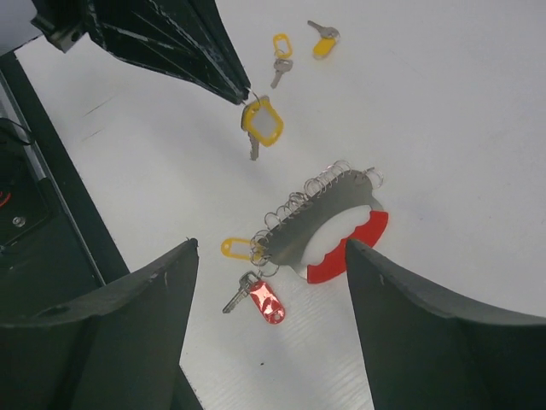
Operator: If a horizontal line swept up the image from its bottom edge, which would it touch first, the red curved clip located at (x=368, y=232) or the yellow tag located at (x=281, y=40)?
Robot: the red curved clip
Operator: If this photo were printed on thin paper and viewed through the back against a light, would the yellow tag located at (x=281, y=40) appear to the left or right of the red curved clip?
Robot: right
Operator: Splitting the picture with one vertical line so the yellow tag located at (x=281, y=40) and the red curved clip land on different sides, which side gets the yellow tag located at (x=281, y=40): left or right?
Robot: left
